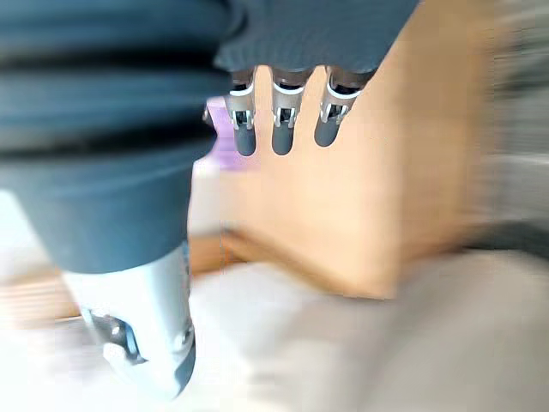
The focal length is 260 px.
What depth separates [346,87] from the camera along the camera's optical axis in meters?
0.119

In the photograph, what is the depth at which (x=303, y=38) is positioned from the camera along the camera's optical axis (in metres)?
0.061

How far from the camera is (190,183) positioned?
2.63 inches

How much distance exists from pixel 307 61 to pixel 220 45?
0.091 feet

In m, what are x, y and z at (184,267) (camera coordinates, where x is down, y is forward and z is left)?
(0.015, 0.076, 0.025)

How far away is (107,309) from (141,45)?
0.210 feet

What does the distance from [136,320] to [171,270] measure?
18 millimetres

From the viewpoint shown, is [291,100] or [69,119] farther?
[291,100]

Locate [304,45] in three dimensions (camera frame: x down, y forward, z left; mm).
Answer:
(-42, 64, -9)

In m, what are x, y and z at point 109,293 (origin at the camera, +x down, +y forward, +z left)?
(0.020, 0.067, 0.041)

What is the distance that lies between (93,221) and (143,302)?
0.027 m

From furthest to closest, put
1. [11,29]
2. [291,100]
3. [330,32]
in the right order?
[291,100], [330,32], [11,29]

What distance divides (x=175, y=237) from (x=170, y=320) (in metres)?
0.027

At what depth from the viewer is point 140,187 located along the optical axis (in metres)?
0.055

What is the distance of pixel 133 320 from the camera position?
0.239 feet

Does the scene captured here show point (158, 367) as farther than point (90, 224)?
Yes

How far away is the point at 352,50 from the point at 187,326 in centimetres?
9.6

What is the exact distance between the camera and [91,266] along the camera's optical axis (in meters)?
0.062

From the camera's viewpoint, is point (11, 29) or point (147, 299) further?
point (147, 299)

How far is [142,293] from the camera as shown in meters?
0.069

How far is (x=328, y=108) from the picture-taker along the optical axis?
0.142m

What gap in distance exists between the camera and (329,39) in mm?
64

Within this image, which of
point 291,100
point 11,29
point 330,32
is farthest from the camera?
point 291,100
